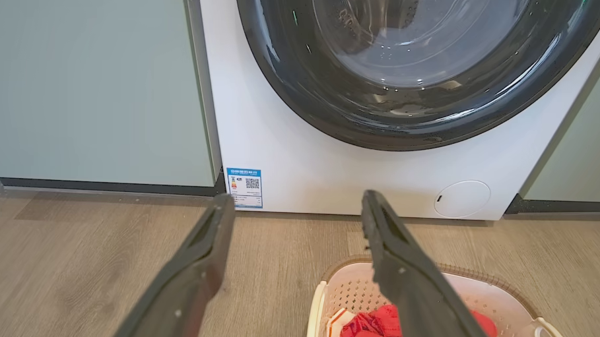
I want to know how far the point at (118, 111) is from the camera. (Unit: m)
0.569m or so.
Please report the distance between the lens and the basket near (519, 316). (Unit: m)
It's 0.428m away.
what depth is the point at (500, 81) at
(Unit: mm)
Close to 467mm.
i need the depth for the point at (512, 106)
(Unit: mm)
The point at (512, 106) sits about 484mm away.
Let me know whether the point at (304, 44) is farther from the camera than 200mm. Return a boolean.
true
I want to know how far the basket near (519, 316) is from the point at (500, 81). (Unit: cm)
Straight line: 33.4cm.
